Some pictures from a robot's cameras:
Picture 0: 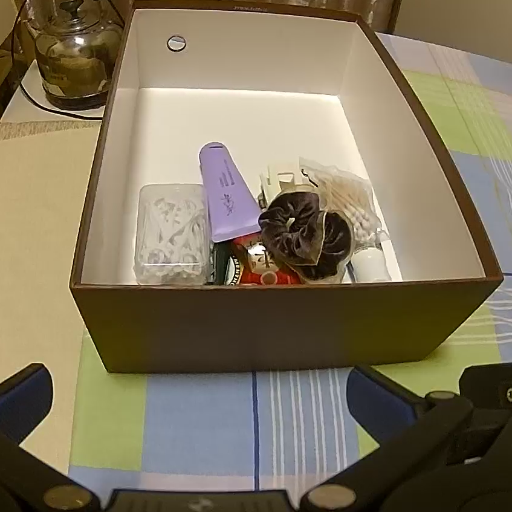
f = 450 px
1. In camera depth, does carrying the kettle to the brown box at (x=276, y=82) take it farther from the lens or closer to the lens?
closer
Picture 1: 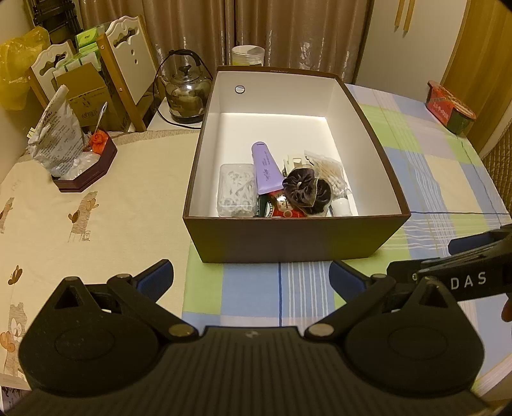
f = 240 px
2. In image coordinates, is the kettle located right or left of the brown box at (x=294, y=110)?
left
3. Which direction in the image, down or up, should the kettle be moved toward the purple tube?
down
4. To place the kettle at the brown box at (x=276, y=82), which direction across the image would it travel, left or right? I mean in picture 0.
right
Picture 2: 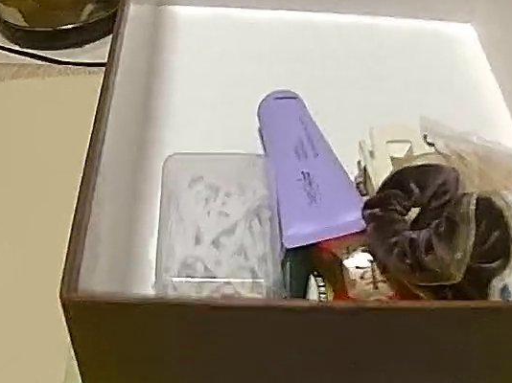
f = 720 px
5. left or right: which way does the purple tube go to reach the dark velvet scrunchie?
right
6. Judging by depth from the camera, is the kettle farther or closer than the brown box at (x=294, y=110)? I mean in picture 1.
farther
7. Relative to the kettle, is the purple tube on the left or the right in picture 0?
right
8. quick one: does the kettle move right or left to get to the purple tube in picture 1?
right
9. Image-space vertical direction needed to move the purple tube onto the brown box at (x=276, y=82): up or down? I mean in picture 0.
up
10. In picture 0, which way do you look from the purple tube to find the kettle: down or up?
up
